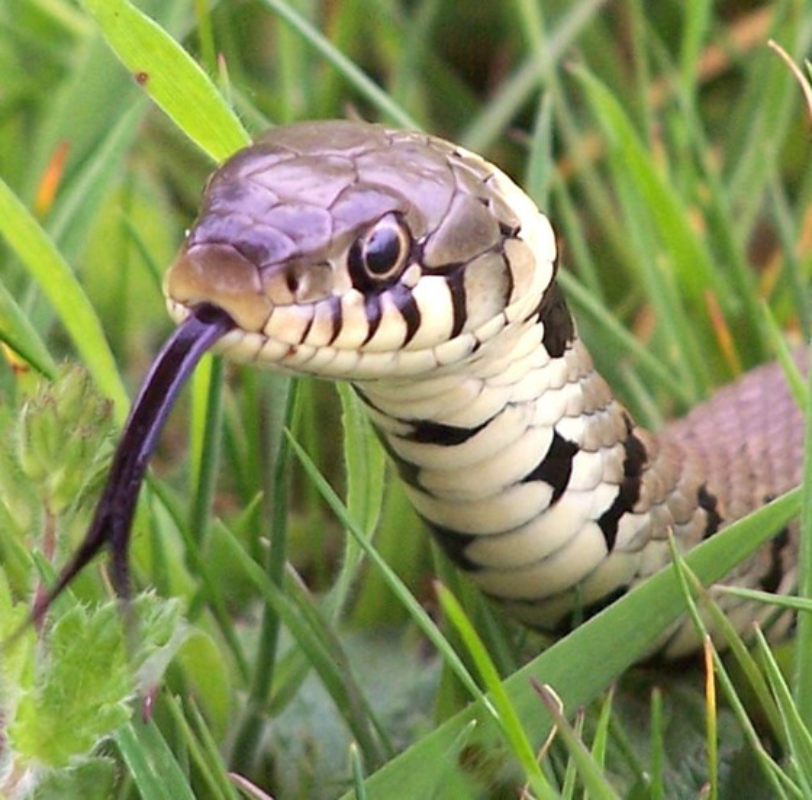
Q: Which is nearer to the camera, would you say: the point at (503,347) or the point at (645,405)?
A: the point at (645,405)
B: the point at (503,347)
A: B: the point at (503,347)
Q: Depth reading at the yellow-green grass blade near (596,647)?
A: 13.9 in
B: 6.8 in
A: B: 6.8 in
Q: Checking: how far is the point at (471,416) from my camera right now?
A: 13.1 in
B: 2.4 in
C: 7.4 in
D: 4.2 in
A: C: 7.4 in
Q: Quick one: depth of the point at (324,244)?
A: 3.9 in
B: 6.6 in
A: B: 6.6 in
